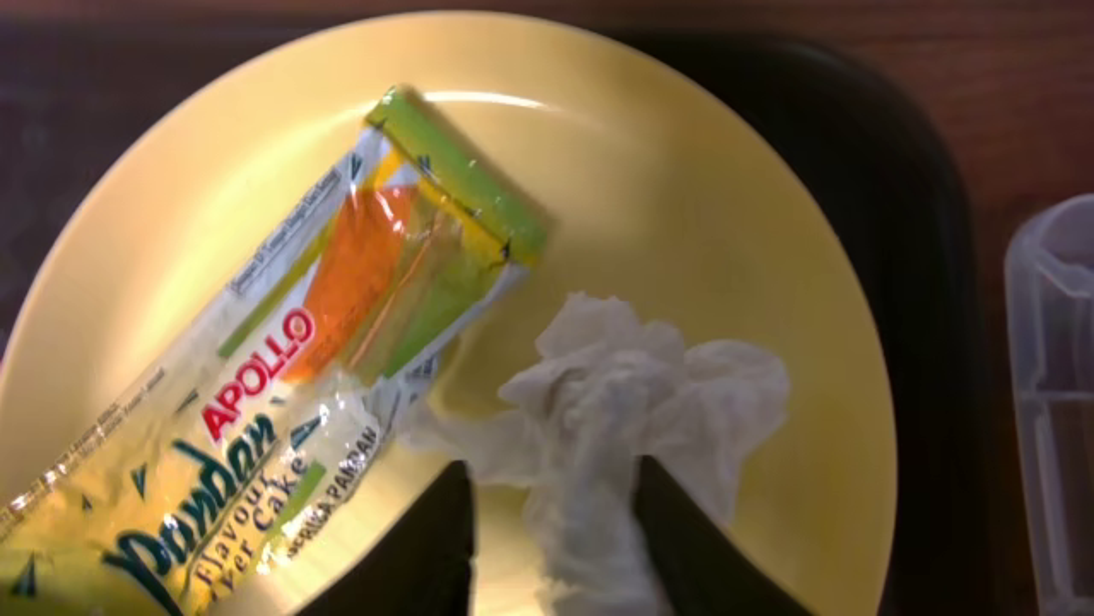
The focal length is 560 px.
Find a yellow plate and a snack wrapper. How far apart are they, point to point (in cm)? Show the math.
Yellow plate: at (696, 236), depth ~ 12.8 cm
Snack wrapper: at (195, 488), depth ~ 11.5 cm
Offset across the image ~ 12.1 cm
Depth offset = 12.8 - 11.5 = 1.3 cm
Total distance = sqrt(offset across the image**2 + depth offset**2) = sqrt(12.1**2 + 1.3**2) = 12.2 cm
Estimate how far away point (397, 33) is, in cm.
12.7
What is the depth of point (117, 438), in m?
0.112
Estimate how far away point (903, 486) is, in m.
0.125
